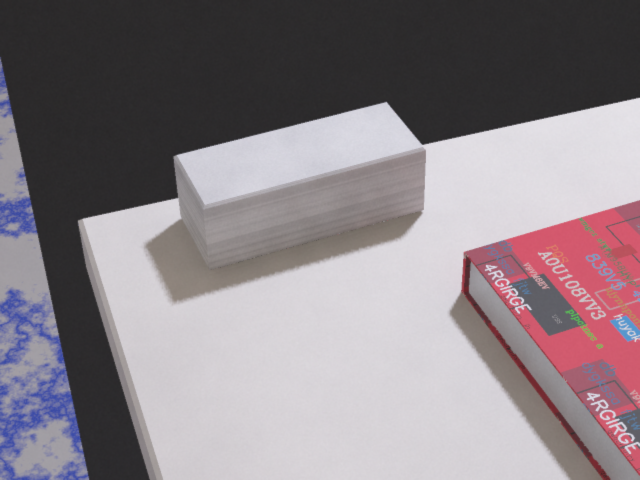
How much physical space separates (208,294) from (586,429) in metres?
0.16

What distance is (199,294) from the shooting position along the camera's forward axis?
0.51 metres

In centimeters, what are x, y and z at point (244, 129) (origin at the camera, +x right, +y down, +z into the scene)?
(-5.0, -7.3, 84.6)

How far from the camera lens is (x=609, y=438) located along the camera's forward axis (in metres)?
0.42

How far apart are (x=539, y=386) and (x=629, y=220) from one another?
8.4cm

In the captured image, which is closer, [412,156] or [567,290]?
[567,290]

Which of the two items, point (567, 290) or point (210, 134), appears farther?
point (210, 134)

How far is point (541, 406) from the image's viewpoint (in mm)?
458

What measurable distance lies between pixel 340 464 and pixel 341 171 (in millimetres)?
128

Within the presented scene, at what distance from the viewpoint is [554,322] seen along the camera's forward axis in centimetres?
46.0

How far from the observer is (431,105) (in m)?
0.88

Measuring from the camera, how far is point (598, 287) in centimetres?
47.4

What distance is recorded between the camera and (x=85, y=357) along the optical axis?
0.92 meters

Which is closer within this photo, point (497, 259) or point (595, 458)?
point (595, 458)

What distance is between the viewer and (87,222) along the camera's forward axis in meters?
0.55

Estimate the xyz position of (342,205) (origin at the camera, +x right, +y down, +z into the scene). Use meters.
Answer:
(0.009, -0.014, 0.525)

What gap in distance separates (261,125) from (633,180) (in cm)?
34.2
